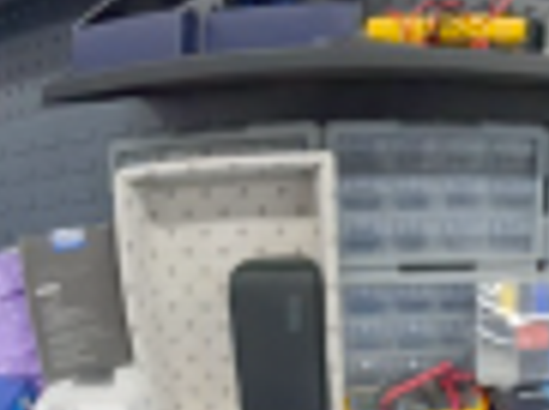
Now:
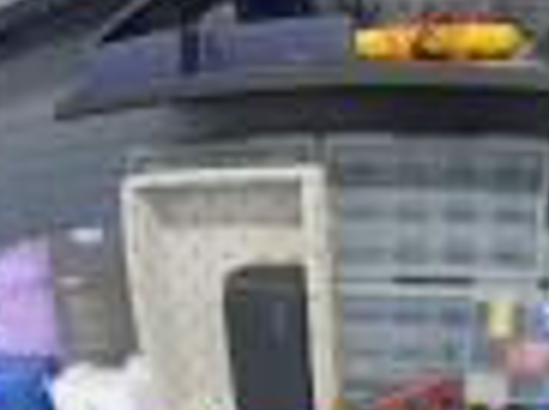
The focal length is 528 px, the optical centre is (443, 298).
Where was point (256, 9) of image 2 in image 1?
out of view
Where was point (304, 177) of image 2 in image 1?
[321, 163]
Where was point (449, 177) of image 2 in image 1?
[451, 165]
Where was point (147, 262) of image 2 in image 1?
[140, 261]
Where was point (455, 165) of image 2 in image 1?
[457, 152]
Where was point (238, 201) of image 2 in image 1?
[237, 193]
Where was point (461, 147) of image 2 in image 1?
[463, 135]
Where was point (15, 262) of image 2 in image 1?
out of view
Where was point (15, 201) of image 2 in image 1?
out of view
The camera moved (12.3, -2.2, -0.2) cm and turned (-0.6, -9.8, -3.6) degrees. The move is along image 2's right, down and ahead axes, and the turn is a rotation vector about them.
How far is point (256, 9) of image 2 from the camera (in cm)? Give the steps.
Match in image 1: out of view, so can't triangulate
Depth by eye ~ 62.4 cm
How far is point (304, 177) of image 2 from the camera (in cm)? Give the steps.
Match in image 1: (321, 163)
Lens distortion: too large to triangulate
Depth by eye ~ 54.0 cm
